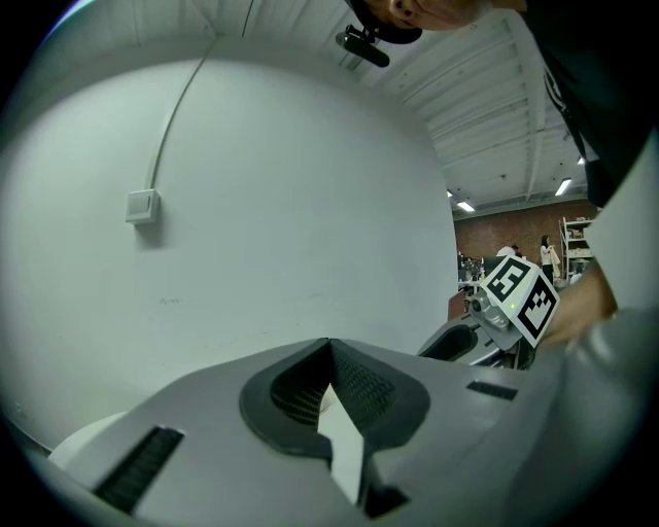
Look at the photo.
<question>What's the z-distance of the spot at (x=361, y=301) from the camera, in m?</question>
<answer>0.618 meters</answer>
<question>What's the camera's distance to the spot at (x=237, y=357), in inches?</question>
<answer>15.1 inches</answer>
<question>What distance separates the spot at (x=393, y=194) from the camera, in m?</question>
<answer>0.765 meters</answer>
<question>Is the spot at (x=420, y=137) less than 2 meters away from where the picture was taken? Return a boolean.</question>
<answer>True</answer>
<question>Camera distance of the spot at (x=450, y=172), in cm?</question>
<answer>210.1 centimeters</answer>
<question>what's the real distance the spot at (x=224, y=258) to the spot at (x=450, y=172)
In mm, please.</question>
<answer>3360 millimeters</answer>
